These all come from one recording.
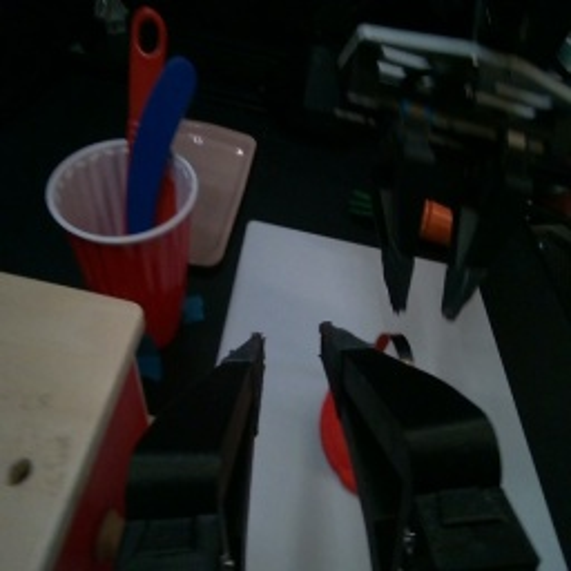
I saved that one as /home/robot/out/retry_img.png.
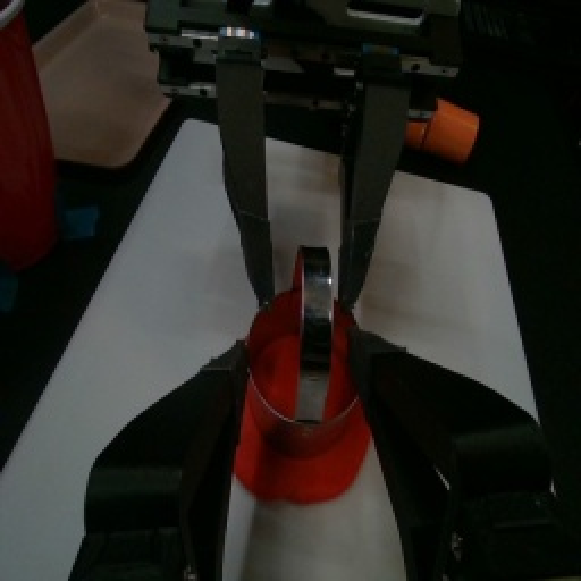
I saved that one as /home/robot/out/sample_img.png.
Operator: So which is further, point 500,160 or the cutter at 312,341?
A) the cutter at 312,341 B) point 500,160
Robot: B
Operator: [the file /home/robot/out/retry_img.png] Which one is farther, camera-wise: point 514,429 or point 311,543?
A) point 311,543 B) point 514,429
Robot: B
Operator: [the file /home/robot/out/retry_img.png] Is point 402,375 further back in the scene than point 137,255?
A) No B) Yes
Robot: A
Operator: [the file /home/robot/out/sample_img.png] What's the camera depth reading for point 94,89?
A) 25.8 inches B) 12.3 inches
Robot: B
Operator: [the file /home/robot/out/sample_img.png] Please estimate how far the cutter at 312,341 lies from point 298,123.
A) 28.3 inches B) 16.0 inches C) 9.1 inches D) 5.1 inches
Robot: C
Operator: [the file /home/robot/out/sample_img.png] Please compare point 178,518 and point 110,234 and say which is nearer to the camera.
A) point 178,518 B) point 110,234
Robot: A
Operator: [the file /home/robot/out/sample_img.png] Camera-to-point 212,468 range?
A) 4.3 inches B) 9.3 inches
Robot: A
